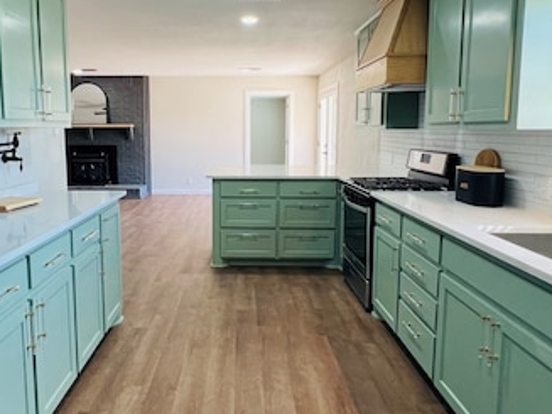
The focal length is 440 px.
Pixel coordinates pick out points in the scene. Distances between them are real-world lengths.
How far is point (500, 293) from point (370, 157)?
11.3 feet

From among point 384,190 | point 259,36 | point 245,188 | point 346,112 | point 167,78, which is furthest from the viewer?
point 167,78

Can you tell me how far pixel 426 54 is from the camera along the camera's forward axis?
3181mm

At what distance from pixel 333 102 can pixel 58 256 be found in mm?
6002

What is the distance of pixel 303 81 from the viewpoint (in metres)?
8.49

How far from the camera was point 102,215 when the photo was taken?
8.31 ft

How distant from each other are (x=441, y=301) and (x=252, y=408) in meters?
1.04

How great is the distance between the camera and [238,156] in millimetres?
8554

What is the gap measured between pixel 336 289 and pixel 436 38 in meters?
2.08

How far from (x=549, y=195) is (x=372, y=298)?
134 centimetres

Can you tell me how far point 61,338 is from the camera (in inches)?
78.0

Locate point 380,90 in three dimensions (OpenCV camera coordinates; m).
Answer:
(0.86, -0.99, 3.70)

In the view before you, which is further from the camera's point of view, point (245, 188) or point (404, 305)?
point (245, 188)

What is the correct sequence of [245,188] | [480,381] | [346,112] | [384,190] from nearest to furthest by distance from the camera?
[480,381] < [384,190] < [245,188] < [346,112]

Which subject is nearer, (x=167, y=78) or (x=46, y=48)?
(x=46, y=48)

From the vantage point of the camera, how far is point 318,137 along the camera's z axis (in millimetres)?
8558

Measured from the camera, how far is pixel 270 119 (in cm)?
992

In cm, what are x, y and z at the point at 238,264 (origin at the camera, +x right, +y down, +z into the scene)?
(-39, 55, 433)

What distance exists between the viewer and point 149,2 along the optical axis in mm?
3443

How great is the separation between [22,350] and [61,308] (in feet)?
1.19

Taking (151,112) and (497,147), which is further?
(151,112)

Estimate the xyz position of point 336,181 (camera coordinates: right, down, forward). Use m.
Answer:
(0.53, -0.25, 4.07)

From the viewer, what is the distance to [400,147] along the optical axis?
418 centimetres
